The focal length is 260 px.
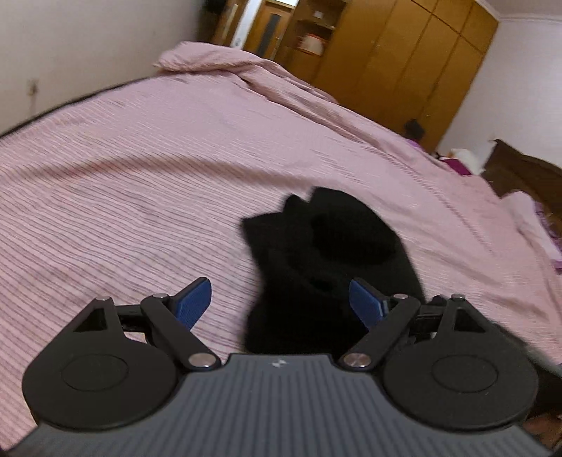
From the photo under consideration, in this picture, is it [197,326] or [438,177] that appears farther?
[438,177]

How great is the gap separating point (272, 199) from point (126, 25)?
2.099 m

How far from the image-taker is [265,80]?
0.925 m

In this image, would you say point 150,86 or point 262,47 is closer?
point 150,86

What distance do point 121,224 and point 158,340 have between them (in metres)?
0.221

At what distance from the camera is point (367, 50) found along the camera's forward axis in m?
2.251

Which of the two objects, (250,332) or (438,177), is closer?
(250,332)

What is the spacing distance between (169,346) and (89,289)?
178 mm

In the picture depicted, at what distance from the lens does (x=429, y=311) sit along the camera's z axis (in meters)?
0.089

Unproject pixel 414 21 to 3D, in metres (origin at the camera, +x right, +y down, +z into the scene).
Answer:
(1.461, -2.174, 1.924)

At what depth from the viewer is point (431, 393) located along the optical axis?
43 mm

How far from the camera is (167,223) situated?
0.281m

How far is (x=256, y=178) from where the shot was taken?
1.358 feet

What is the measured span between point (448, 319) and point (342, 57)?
9.760ft

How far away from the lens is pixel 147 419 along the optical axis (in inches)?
1.51

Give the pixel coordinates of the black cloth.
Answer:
(326,253)

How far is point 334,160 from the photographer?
0.631m

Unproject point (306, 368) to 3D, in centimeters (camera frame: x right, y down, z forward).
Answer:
(0.7, 3.6, 5.8)
